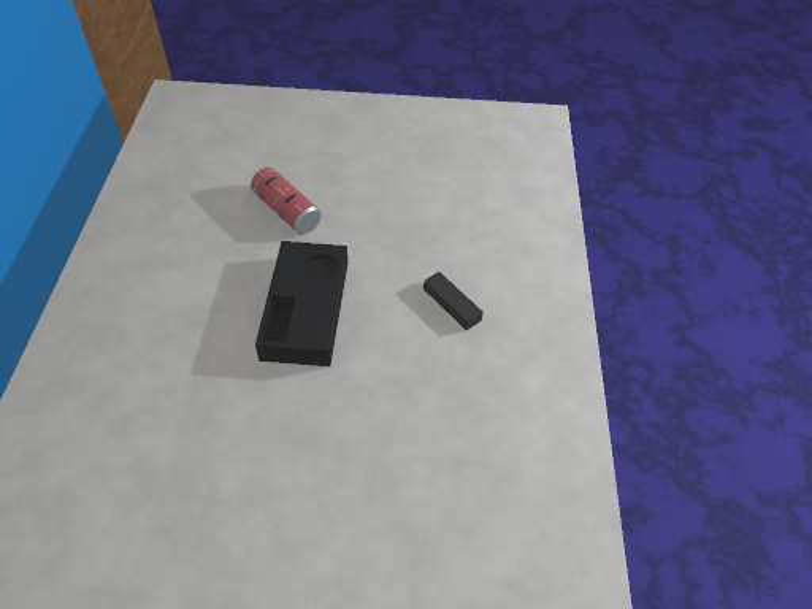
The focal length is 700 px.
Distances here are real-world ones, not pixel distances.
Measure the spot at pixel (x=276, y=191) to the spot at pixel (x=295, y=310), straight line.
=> 0.244 metres
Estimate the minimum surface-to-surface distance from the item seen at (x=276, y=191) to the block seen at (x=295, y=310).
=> 0.042 metres
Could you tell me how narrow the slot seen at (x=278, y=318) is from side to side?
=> 0.036 metres
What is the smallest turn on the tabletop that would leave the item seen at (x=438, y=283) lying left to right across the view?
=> 51 degrees
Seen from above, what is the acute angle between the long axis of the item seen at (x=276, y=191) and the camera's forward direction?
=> 44 degrees
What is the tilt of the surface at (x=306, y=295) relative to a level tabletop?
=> 0 degrees
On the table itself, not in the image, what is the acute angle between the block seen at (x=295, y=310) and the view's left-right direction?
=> 86 degrees
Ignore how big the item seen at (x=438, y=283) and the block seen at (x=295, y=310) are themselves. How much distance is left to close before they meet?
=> 0.124 metres
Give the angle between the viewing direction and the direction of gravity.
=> 38 degrees
